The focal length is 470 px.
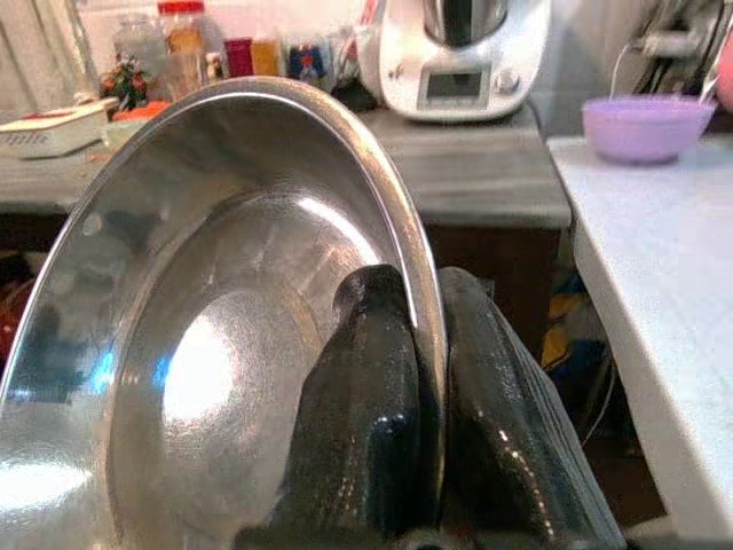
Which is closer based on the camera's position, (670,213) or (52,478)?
(52,478)

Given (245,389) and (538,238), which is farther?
(538,238)

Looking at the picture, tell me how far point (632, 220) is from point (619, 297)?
0.144 metres

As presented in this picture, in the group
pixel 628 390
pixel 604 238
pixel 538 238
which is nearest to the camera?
pixel 628 390

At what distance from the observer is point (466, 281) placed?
89 mm

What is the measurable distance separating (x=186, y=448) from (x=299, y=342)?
5.6 centimetres

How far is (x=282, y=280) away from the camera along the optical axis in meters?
0.146

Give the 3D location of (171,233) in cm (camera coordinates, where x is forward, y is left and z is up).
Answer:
(17.0, 7.1, 1.3)

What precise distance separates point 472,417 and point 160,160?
131mm

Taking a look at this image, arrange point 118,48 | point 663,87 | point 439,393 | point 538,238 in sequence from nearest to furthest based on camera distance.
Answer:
point 439,393, point 538,238, point 663,87, point 118,48

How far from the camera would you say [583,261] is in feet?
1.362

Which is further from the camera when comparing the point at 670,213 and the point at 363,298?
the point at 670,213

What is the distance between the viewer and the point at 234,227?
161mm

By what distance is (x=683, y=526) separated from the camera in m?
0.196

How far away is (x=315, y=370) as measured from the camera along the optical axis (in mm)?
70

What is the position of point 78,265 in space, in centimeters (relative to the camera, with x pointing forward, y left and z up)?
(16.2, 10.1, 0.1)

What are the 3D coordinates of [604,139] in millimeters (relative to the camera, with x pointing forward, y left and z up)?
(576, -293, 160)

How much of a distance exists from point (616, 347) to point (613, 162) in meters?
0.375

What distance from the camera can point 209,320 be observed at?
6.37 inches

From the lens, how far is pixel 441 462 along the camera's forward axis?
6.6cm

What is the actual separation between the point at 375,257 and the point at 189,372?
83 mm

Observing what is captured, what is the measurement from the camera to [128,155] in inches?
5.81
